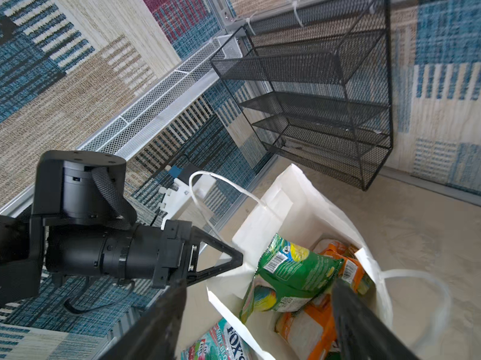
Tap the close green packet at (296, 273) on its left side, camera view. Does the close green packet at (296, 273) end up farther or closer, relative to the thin white loop handle at (434, 329)?
(a) farther
(b) closer
Answer: (b) closer
To list the close green packet at (296, 273) ahead of the thin white loop handle at (434, 329) when naming things across the image from one edge to the other, which edge, left or right, do you begin at?
(a) right
(b) left
Answer: (b) left
